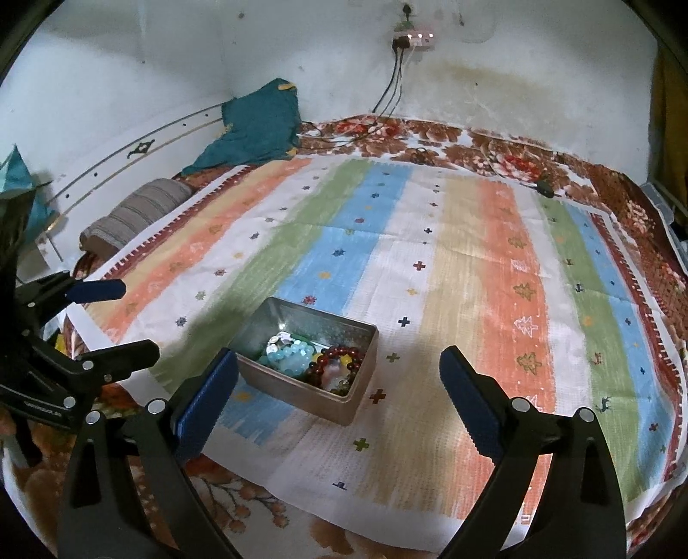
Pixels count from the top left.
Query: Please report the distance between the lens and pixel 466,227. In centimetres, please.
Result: about 49.0 cm
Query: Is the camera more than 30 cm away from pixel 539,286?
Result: yep
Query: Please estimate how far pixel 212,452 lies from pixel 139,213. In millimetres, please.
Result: about 735 mm
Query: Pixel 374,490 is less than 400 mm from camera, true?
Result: yep
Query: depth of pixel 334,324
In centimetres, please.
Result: about 29.5 cm
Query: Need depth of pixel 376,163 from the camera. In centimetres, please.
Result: about 75.7 cm
